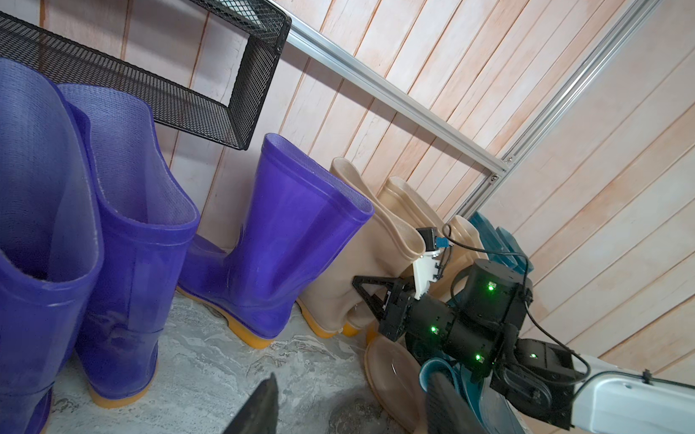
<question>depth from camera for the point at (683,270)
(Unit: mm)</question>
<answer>538 mm.</answer>
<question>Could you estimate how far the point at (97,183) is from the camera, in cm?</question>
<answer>15.9 cm.</answer>
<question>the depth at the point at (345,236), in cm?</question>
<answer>32.6 cm.</answer>
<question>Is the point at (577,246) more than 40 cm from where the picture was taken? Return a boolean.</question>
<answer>True</answer>
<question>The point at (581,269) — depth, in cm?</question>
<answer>65.2 cm.</answer>
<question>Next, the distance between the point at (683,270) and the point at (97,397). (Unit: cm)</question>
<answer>94.8 cm.</answer>
